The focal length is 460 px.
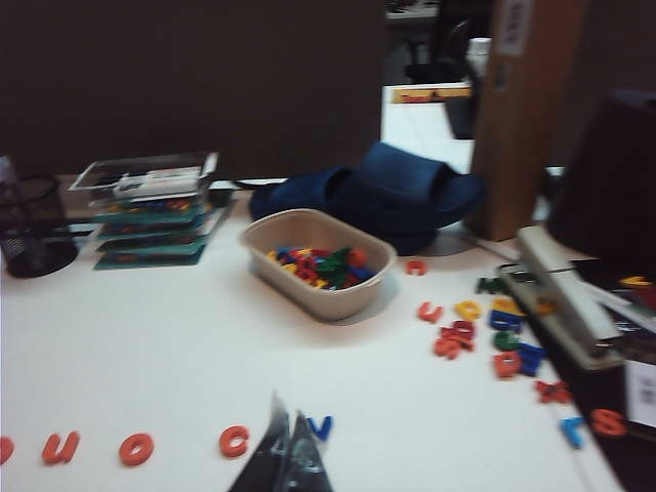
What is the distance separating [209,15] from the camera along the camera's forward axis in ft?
2.067

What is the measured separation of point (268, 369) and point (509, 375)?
0.214 m

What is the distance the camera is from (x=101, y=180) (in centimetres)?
63.3

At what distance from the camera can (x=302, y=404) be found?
0.391 m

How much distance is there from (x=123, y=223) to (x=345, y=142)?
34.2 cm

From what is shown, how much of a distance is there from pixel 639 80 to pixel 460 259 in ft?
1.338

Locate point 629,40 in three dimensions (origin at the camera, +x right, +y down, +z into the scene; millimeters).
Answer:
(420, -290, 662)

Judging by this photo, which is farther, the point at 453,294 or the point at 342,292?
the point at 453,294

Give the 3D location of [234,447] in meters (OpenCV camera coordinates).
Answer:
(-0.075, 0.153, 0.353)

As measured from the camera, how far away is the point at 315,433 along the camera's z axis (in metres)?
0.362

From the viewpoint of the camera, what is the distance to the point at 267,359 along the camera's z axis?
1.434 ft

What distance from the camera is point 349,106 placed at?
0.696 meters

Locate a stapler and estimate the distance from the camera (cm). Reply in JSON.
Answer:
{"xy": [564, 297], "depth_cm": 43.0}

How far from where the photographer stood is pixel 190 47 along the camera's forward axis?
650 millimetres

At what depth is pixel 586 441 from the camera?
35.0 cm

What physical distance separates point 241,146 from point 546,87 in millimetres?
435

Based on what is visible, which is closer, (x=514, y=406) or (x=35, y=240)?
(x=514, y=406)

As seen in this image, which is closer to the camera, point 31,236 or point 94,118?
point 31,236
